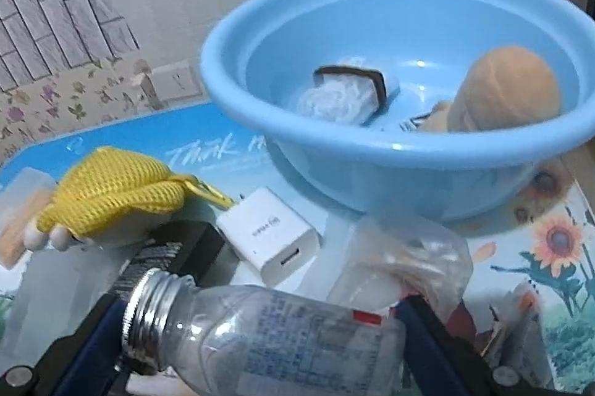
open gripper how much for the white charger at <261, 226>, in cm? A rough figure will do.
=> 5 centimeters
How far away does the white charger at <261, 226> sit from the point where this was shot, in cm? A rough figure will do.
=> 20 centimeters
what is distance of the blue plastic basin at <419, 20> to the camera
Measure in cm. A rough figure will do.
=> 28 centimeters
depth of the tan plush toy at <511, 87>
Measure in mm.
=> 117 millimeters
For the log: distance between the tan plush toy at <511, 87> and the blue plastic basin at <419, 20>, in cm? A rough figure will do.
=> 20 centimeters
